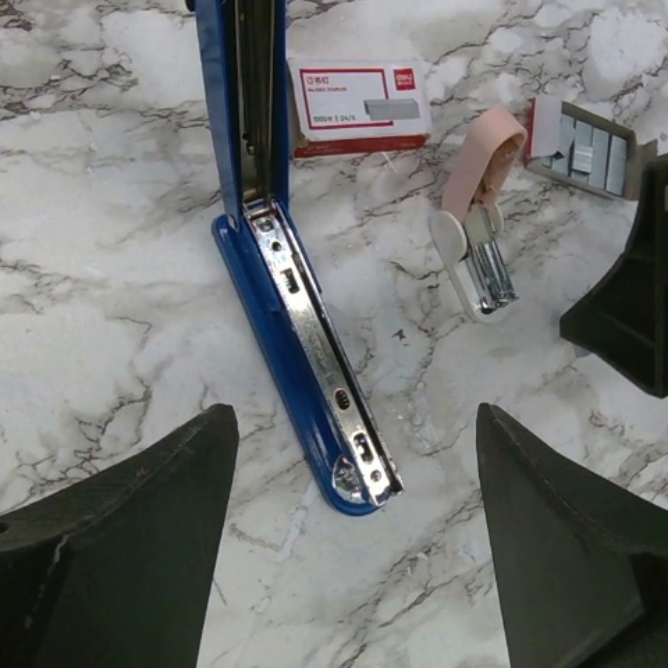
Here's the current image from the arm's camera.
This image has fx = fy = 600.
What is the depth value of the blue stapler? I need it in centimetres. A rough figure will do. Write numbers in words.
twenty-eight centimetres
